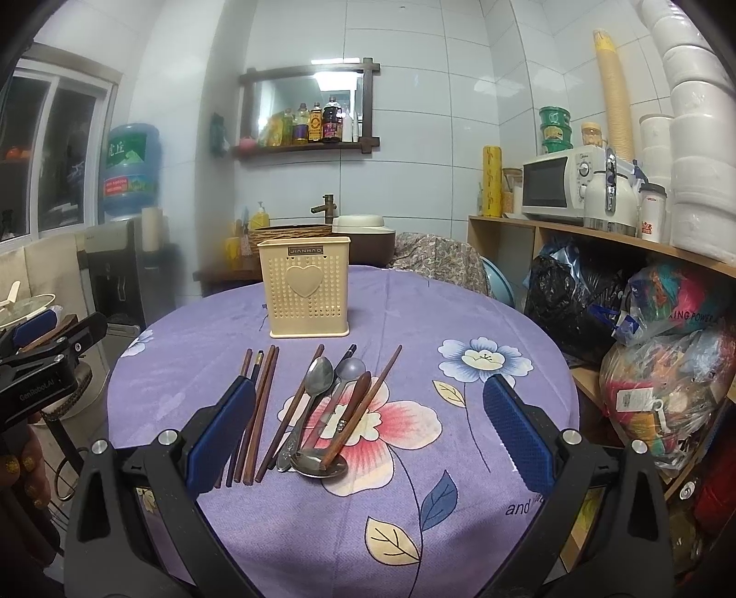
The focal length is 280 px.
The image puts the spot at x=250, y=370 at a depth of 349 millimetres.
Between the spot at x=341, y=533 and the spot at x=267, y=243, the one lying at greater depth is the spot at x=267, y=243.
The distance of the spot at x=530, y=426 from the spot at x=491, y=72 is about 1907 millimetres.
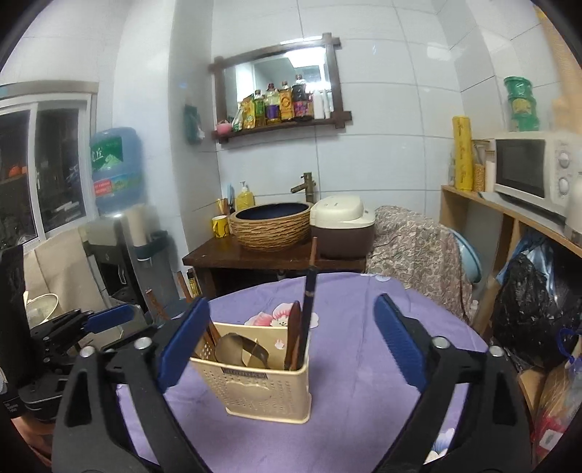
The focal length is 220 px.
The image puts the spot at x=379, y=241 at a depth of 829 millimetres.
The distance of the spot at x=179, y=142 from the spot at x=298, y=185 is about 669 millimetres.
